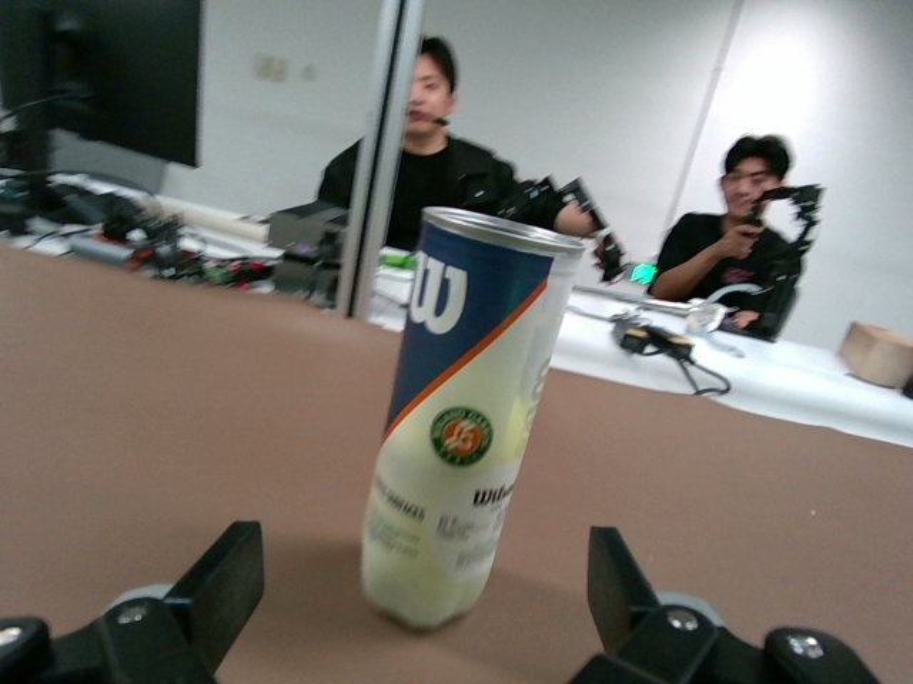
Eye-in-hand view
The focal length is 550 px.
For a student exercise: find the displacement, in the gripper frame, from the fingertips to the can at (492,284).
Right by 23 millimeters, up by 82 millimeters and forward by 67 millimeters
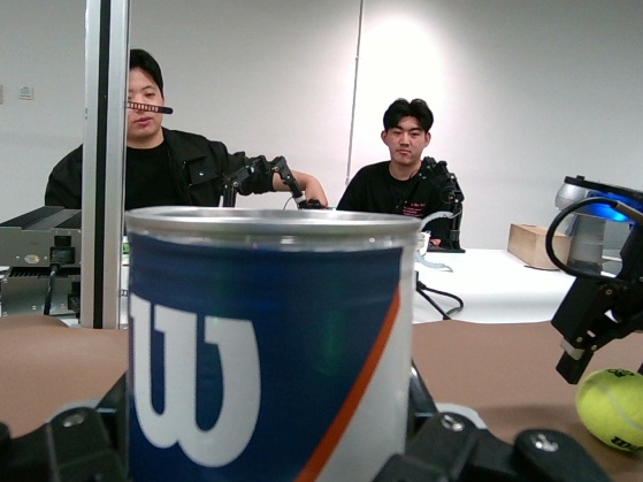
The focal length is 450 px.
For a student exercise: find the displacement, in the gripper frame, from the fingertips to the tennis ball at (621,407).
Right by 273 millimeters, down by 113 millimeters and forward by 194 millimeters
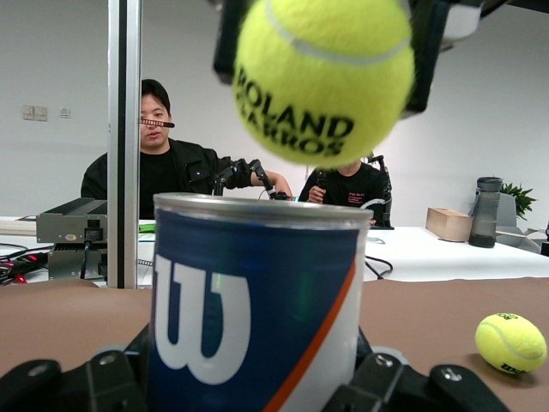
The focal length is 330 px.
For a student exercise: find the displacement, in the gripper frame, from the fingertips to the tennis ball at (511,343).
Right by 273 millimeters, down by 106 millimeters and forward by 198 millimeters
